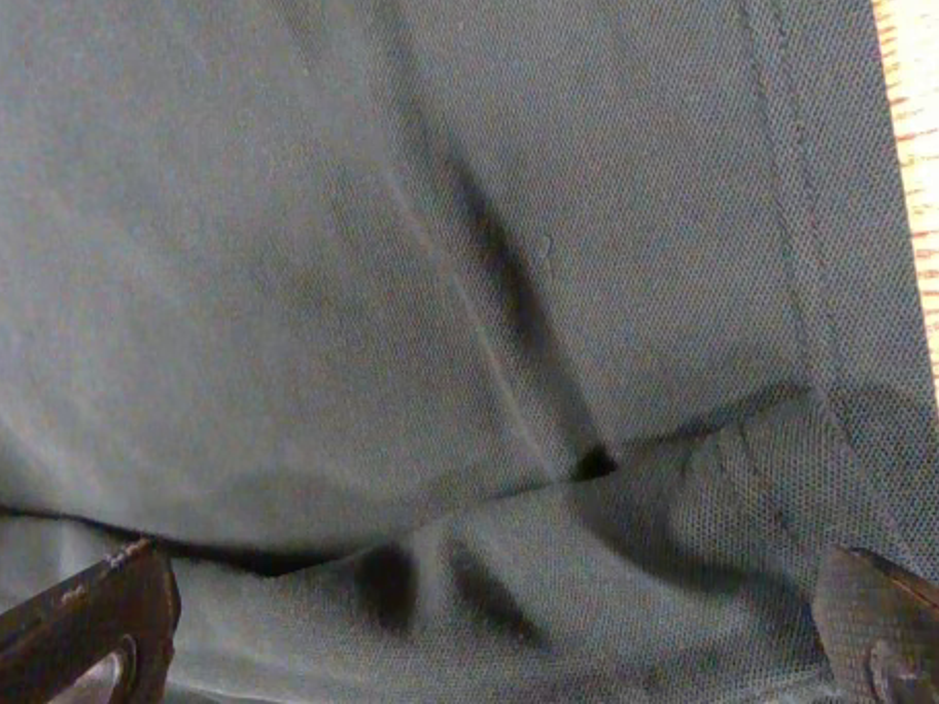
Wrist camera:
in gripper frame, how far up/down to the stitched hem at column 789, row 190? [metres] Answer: up: 0.045 m
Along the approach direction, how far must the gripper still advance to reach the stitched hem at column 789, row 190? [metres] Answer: about 0.044 m
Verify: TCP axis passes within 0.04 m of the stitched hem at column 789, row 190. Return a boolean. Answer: false
